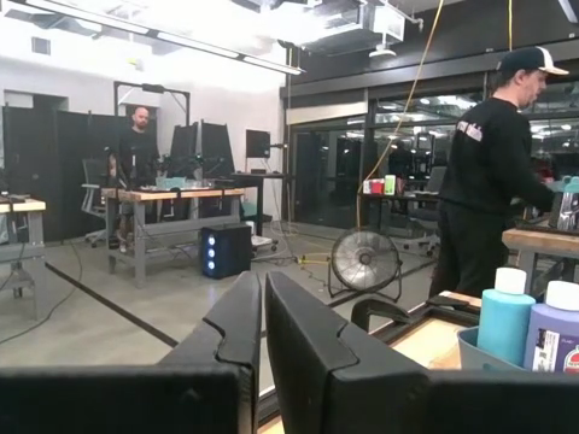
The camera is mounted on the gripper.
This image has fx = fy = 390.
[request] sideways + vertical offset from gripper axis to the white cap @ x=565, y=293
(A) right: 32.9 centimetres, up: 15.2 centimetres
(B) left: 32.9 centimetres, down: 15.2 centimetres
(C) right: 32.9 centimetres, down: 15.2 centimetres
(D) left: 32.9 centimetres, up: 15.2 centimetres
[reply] C
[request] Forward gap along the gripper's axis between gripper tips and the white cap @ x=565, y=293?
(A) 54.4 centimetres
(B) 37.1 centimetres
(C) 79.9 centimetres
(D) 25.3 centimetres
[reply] D
